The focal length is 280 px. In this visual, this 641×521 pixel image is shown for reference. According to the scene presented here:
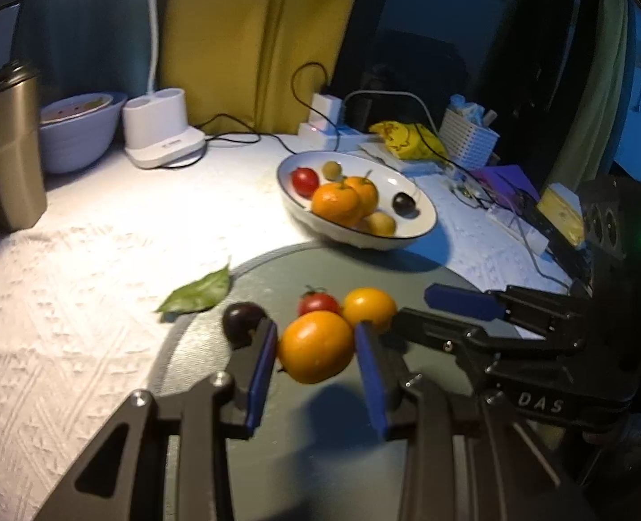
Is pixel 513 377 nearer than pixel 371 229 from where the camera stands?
Yes

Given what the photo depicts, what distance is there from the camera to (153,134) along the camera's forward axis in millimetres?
277

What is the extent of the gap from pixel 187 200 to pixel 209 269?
97mm

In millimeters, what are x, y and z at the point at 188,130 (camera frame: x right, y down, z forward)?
(-184, -182, 319)

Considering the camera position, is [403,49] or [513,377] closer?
[513,377]

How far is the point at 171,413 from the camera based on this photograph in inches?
2.44

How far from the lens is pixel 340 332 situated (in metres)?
0.116

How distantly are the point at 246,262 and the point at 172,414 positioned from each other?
149 millimetres

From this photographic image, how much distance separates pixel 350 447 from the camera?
0.125 meters

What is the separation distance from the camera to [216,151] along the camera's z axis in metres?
0.334

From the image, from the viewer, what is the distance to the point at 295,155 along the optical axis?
0.986ft

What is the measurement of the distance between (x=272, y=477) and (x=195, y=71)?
438 millimetres

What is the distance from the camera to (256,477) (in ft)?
0.334

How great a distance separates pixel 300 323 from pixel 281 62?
1.263 feet

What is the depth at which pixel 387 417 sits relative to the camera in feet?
0.218

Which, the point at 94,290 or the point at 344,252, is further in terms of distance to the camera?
the point at 344,252

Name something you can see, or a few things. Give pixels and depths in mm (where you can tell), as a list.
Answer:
- yellow curtain [262, 39]: 276 mm
- table [70, 294]
- orange [316, 345]: 110 mm
- green leaf [200, 294]: 171 mm

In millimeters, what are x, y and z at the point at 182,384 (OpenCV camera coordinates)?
(-76, 69, 126)
